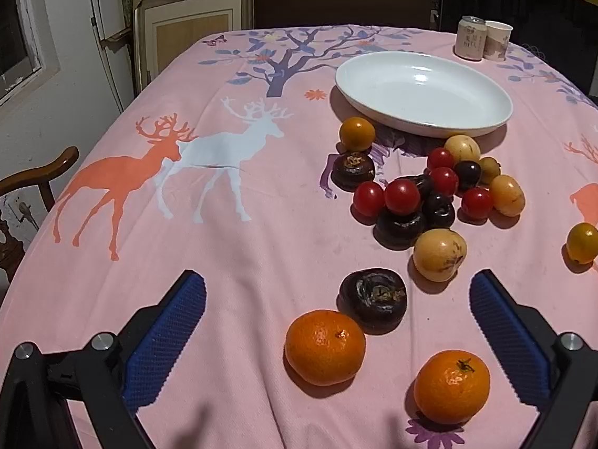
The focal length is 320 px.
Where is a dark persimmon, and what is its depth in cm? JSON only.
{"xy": [373, 298], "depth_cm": 20.7}
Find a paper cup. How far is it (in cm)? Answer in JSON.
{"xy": [498, 40], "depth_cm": 60.7}
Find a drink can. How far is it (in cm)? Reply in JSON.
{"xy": [471, 38], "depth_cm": 59.9}
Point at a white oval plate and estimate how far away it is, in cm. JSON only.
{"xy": [423, 93], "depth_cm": 47.2}
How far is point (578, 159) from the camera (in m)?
0.362
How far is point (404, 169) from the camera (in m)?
0.343
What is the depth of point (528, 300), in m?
0.217
